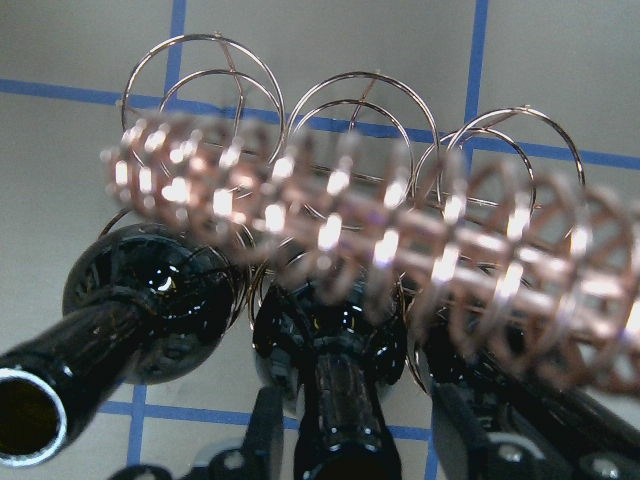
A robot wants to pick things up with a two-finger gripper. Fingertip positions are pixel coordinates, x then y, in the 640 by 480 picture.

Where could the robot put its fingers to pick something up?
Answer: [[536, 146], [554, 114]]

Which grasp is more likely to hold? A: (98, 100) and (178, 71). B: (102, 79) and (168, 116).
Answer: A

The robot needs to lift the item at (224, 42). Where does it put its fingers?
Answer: [[143, 55], [174, 67]]

